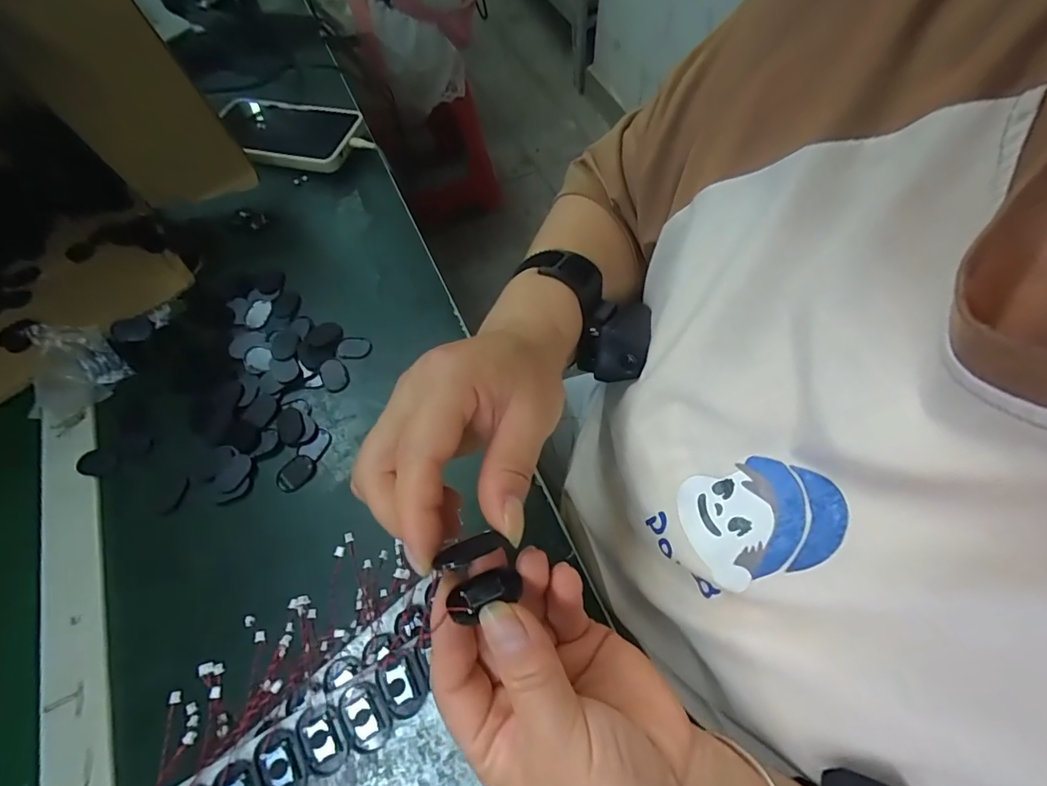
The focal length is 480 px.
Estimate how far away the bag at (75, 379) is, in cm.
37.5
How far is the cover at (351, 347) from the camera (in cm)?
39.5
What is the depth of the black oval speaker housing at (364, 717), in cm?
22.1
